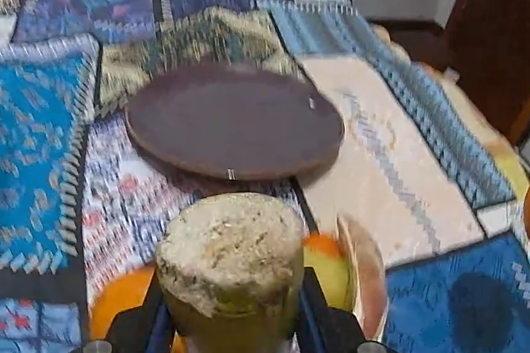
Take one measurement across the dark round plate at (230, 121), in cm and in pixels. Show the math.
Real size ≈ 19.3 cm
Edges: (125, 113), (344, 131)
Size in pixels = √((344 − 125)² + (131 − 113)²) = 220 px
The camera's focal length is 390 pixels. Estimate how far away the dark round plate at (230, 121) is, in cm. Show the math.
Depth = focal length × real size / size in pixels = 390 × 19.3 / 220 = 34.2 cm
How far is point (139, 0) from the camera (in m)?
0.515
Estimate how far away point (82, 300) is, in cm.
22.4
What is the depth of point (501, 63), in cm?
164.7
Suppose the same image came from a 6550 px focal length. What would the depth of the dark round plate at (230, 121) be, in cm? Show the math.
Depth = focal length × real size / size in pixels = 6550 × 19.3 / 220 = 574.6 cm
